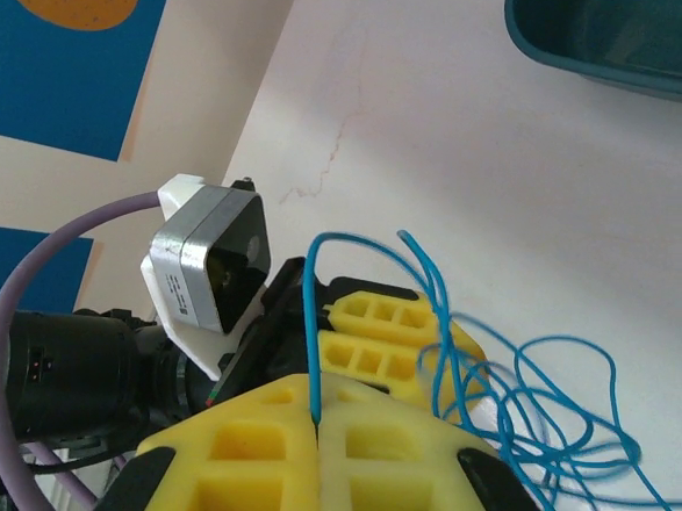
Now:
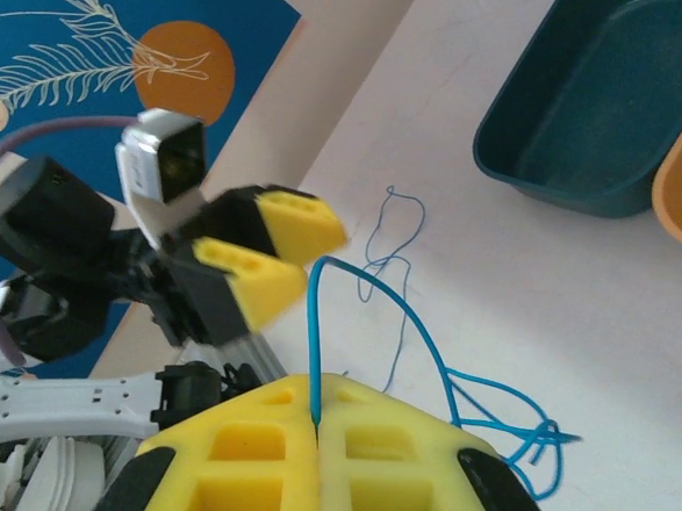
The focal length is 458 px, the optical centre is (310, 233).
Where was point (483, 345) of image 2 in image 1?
[530, 314]
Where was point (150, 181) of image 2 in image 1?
moved
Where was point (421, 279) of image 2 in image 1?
[431, 214]
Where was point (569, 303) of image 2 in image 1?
[671, 257]
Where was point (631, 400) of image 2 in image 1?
out of view
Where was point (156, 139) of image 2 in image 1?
moved
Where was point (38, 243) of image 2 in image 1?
moved
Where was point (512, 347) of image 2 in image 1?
[576, 321]
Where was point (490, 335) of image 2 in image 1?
[540, 299]
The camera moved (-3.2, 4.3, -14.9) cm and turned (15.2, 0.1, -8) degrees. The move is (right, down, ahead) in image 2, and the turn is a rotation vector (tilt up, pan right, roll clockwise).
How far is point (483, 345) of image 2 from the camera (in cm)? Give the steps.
Match in image 1: (530, 314)
Lens distortion: small
Without the rotation = (530, 314) rotated by (-15.2, -0.1, 8) degrees = (527, 483)
Parallax in y = 483 − 345 = 138 px
Pixels from centre = 483 − 233 = 250 px
Depth = (focal length × move down − pixels from centre × move ahead) / parallax = (458 × 4.3 − 250 × (-14.9)) / 138 = (1969.4 − (-3725)) / 138 = 5694.4 / 138 = 41.3 cm
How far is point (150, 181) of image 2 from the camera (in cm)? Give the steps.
Match in image 1: it moved, so can't triangulate
Depth by eye ≈ 24.5 cm
